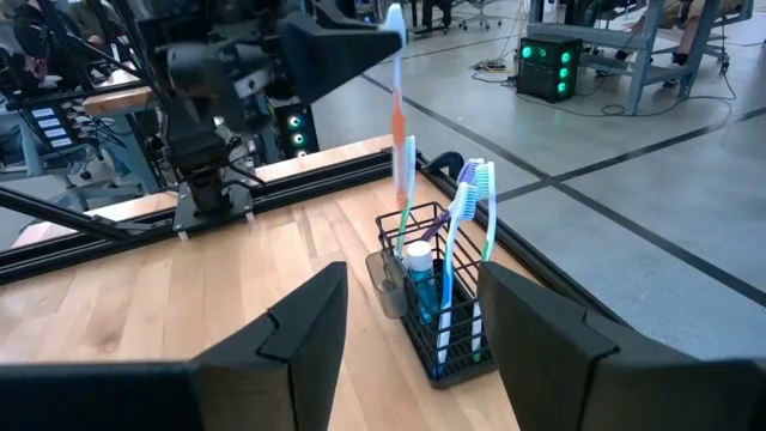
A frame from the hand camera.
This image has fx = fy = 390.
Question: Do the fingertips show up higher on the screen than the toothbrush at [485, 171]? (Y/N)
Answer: N.

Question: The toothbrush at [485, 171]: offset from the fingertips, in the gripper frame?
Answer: Right: 0.074 m / down: 0.024 m / forward: 0.212 m.

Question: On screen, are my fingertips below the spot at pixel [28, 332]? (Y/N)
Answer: N.

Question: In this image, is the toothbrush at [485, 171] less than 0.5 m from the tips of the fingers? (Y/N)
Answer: Y.

